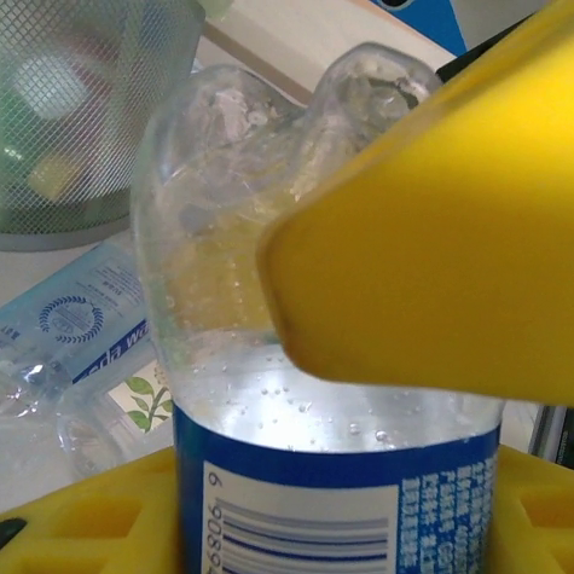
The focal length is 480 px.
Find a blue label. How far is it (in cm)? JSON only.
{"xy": [403, 514], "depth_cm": 5.4}
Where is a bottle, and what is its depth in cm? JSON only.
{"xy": [11, 365], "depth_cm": 21.7}
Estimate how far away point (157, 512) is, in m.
0.065
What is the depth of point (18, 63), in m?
0.230
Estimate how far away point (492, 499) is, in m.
0.065
